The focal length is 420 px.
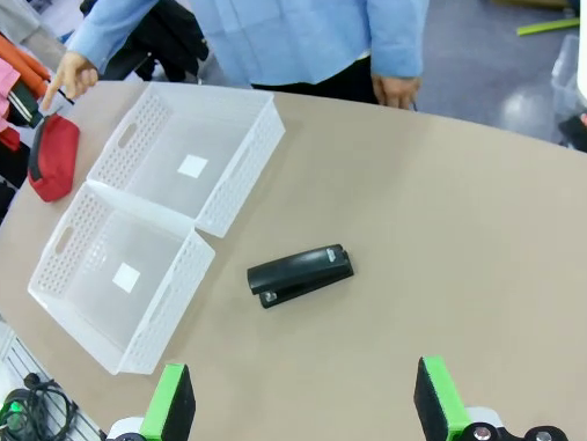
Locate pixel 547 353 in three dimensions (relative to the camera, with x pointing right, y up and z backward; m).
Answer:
(0.260, -0.132, -0.359)

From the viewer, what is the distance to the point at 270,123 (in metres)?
0.585

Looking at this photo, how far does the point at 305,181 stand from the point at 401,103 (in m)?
0.221

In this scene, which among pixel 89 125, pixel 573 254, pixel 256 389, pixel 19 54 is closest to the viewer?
pixel 573 254

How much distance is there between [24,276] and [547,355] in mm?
907

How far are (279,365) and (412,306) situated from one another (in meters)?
0.167

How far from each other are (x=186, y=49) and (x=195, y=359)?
2.092 meters

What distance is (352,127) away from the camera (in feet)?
1.916

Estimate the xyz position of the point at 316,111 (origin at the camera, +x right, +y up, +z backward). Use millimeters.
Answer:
(35, 166, -625)

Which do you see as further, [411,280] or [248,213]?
[248,213]

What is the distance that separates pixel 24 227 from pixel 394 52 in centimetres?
84.0

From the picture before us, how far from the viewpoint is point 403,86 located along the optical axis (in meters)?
0.618

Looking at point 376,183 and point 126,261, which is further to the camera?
point 126,261

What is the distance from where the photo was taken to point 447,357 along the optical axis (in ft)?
1.314

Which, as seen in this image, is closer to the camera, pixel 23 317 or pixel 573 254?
pixel 573 254

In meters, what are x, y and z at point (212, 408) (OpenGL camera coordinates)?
(-0.100, -0.228, -0.471)

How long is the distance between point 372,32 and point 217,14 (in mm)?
255

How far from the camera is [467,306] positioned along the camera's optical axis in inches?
16.38

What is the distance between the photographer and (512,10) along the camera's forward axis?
1.794 metres

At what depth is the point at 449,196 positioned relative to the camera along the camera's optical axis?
48.2 cm

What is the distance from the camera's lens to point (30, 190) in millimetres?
885

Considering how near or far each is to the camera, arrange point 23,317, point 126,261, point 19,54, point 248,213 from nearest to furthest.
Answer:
point 248,213 < point 126,261 < point 23,317 < point 19,54

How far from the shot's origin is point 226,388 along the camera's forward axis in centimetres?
47.7
